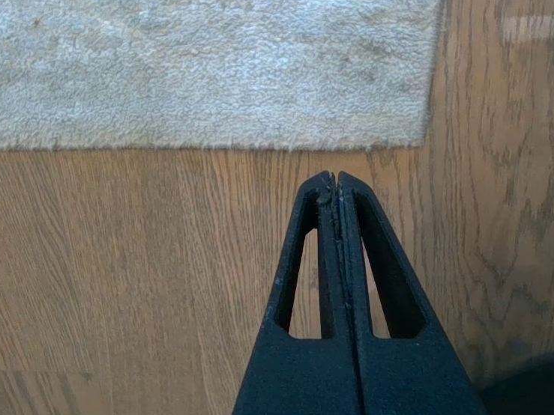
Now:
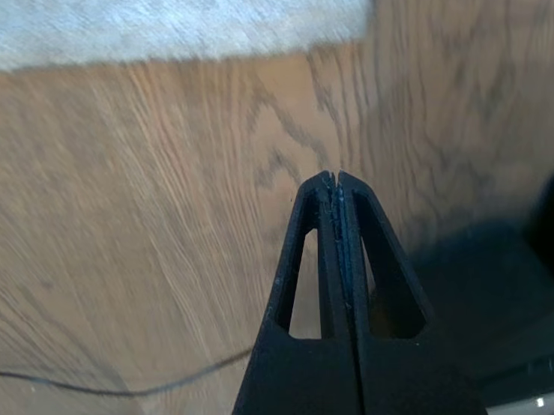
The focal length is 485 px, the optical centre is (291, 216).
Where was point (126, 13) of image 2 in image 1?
[220, 106]
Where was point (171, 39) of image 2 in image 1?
[254, 129]
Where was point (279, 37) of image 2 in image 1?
[347, 135]
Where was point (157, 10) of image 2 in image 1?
[246, 104]
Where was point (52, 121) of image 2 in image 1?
[137, 198]
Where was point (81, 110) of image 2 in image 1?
[164, 191]
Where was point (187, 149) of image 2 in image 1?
[250, 239]
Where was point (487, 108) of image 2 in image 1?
[540, 227]
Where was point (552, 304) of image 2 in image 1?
out of view
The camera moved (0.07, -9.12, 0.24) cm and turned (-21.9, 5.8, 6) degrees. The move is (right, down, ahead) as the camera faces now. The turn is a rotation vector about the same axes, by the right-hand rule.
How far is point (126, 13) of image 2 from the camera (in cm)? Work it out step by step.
In image 1: (220, 106)
Lens distortion: small
Corrected for the turn = (220, 106) rotated by (21.9, -5.8, -6) degrees = (126, -112)
Shift in y = -112 - 13 = -125 px
Pixels from centre = -112 - 216 = -328 px
Depth = (focal length * move down - pixels from centre * move ahead) / shift = (485 * (-9.12) - (-328) * 0.24) / (-125) = (-4423.2 - (-78.72)) / (-125) = -4344.48 / (-125) = 34.8 cm
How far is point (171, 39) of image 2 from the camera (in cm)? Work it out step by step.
In image 1: (254, 129)
Lens distortion: small
Corrected for the turn = (254, 129) rotated by (21.9, -5.8, -6) degrees = (172, -82)
Shift in y = -82 - 39 = -121 px
Pixels from centre = -82 - 216 = -298 px
Depth = (focal length * move down - pixels from centre * move ahead) / shift = (485 * (-9.12) - (-298) * 0.24) / (-121) = (-4423.2 - (-71.52)) / (-121) = -4351.68 / (-121) = 36.0 cm
